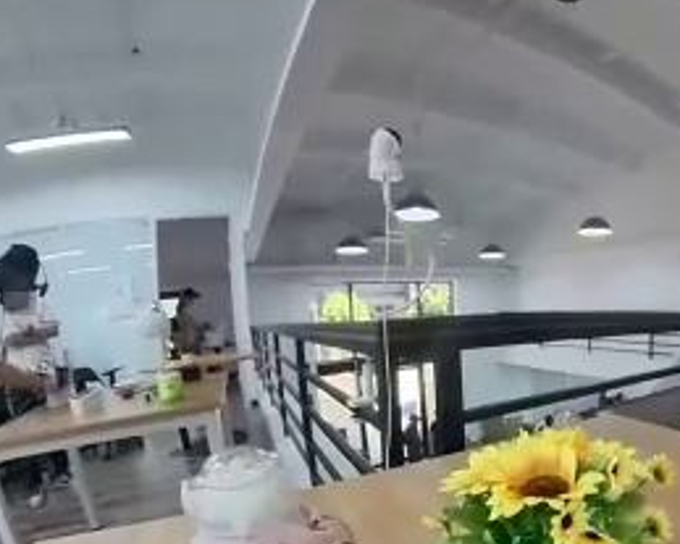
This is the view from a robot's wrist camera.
Prompt: From the camera, how far is the surface at (652, 463)? Reply in plain English.
Response: Seen from the camera, the surface at (652, 463) lies at a depth of 0.25 m.

Prompt: what is the distance from camera to the surface at (219, 224) minus the distance to the surface at (300, 124)
Reply in plain English.
Response: Relative to the camera, the surface at (219, 224) is deeper than the surface at (300, 124) by 2.61 m.

Prompt: Camera distance of the surface at (536, 93)? Reply in plain English.
Response: The surface at (536, 93) appears at a camera distance of 4.05 m.

Prompt: What's the depth to the surface at (397, 27)? Reply in plain English.
Response: As far as I can tell, the surface at (397, 27) is 3.55 m from the camera.

Prompt: Does the surface at (416, 135) sit beyond the 10 m mark from the camera? Answer yes or no.
Response: no

